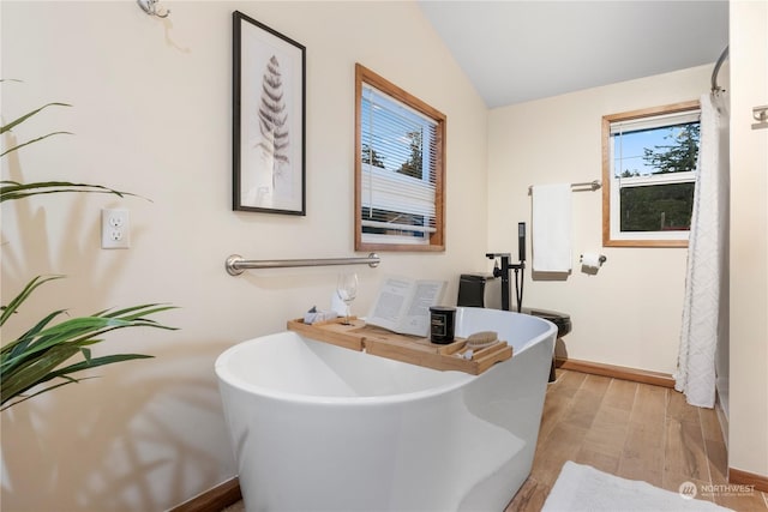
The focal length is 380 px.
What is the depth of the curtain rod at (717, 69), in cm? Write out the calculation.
Edge pixels: (726, 46), (715, 93)
Real size ~ 27.6 cm
Size in the image = sqrt((726 - 715)**2 + (93 - 46)**2) = 48 px
Depth = focal length * real size / size in the image = 380 * 27.6 / 48 = 218.5 cm
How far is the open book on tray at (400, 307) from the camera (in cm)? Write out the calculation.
Edge pixels: (380, 285), (439, 304)
Real size ~ 22.9 cm
Size in the image = sqrt((439 - 380)**2 + (304 - 285)**2) = 62 px
Depth = focal length * real size / size in the image = 380 * 22.9 / 62 = 140.4 cm
